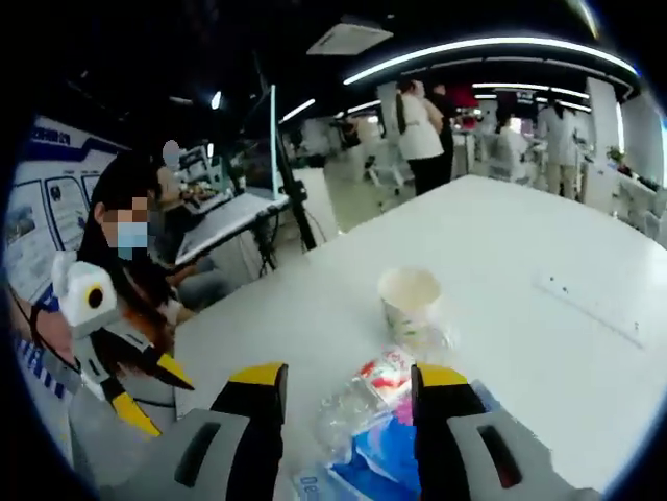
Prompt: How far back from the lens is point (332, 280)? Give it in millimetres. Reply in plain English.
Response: From where the picture was taken, point (332, 280) is about 408 mm away.

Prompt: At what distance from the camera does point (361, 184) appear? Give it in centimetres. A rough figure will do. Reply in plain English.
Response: The depth of point (361, 184) is 377 cm.

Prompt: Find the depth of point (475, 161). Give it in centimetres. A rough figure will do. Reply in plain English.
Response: In this image, the depth of point (475, 161) is roughly 279 cm.

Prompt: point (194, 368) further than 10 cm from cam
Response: yep

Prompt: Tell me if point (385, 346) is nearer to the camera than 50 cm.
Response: yep

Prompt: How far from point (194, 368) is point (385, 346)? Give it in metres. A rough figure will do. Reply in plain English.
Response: As the crow flies, point (385, 346) to point (194, 368) is 0.31 m.

